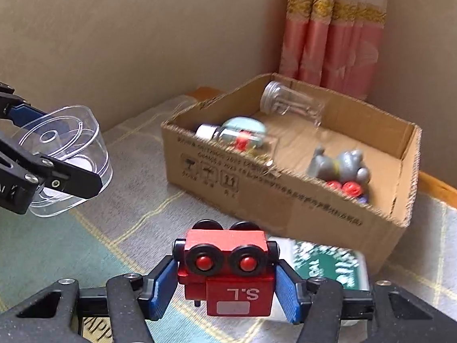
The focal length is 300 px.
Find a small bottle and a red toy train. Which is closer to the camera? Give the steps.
Small bottle: pixel (279, 99), depth ≈ 42.2 cm
Red toy train: pixel (226, 268), depth ≈ 12.2 cm
Compare the depths: 12.2 < 42.2
Closer to the camera: red toy train
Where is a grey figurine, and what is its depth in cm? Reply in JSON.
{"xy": [346, 168], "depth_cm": 29.2}
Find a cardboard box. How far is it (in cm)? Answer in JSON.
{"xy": [288, 203], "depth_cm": 25.5}
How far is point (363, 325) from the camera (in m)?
0.218
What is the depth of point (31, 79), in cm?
30.0
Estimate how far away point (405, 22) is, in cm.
91.9
